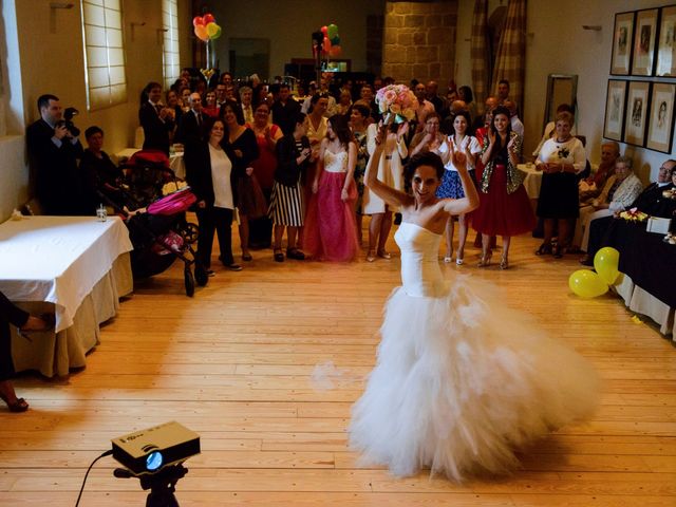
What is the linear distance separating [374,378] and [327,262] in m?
3.62

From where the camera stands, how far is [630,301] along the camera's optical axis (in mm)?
6066

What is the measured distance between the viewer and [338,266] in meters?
7.19

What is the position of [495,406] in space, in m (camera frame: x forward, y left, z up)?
(3.41, -0.71, -0.68)

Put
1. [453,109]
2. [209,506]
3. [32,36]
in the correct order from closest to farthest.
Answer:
[209,506] → [32,36] → [453,109]

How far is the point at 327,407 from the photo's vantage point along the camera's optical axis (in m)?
4.26

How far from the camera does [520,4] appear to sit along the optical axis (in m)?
11.4

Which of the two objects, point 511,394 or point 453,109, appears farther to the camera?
point 453,109

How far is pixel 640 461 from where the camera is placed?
373 centimetres

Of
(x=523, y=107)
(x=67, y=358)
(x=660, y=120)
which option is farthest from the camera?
(x=523, y=107)

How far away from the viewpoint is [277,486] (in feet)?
11.3

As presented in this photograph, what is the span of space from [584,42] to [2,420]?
26.0 ft

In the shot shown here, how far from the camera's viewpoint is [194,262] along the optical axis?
21.2ft

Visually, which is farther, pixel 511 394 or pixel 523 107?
pixel 523 107

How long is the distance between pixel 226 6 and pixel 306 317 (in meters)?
14.0

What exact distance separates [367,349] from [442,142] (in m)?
2.74

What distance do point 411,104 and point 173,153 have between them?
5063mm

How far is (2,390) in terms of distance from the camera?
13.5 feet

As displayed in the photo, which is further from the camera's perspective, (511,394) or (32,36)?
(32,36)

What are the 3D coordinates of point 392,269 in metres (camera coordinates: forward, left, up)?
(7.11, -0.51, -0.15)

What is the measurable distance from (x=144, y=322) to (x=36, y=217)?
125 centimetres

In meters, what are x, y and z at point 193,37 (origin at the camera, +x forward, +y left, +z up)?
(16.33, 3.10, 4.64)

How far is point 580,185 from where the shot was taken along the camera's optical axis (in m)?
7.93
